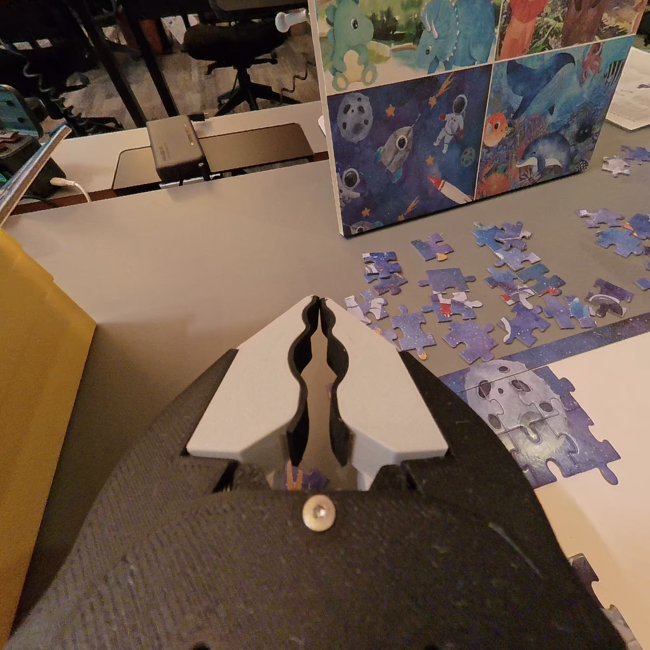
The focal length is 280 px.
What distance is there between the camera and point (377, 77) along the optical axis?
0.695 ft

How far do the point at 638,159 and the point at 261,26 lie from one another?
199.0 cm

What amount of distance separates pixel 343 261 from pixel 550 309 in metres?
0.175

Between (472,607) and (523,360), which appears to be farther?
(523,360)

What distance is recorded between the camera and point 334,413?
8.2cm

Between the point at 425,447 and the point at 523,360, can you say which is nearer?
the point at 425,447

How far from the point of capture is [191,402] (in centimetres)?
7.6

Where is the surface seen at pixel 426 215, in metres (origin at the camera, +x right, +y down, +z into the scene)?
(0.107, -0.115, 0.291)

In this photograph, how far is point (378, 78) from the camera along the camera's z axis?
21.2cm

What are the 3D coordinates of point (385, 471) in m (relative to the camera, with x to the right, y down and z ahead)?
(0.013, 0.032, 0.060)

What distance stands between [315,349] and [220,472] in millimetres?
154

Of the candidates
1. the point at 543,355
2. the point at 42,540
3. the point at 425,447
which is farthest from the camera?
the point at 543,355

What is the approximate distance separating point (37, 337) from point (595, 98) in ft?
1.683

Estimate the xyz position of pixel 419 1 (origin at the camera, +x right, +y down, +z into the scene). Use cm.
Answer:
(6.7, -23.0, 19.6)

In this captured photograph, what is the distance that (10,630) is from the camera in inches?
5.24

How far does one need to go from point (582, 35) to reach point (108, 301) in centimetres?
47.6

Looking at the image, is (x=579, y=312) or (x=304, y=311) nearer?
(x=304, y=311)

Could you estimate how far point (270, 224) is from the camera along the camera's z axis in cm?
29.3

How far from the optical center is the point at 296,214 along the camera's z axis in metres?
0.299

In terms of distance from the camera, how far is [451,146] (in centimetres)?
25.8

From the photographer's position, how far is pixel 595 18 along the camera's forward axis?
23.7cm

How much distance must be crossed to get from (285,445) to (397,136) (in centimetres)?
26.7

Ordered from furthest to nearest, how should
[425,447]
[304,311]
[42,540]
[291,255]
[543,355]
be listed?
[291,255] → [543,355] → [42,540] → [304,311] → [425,447]
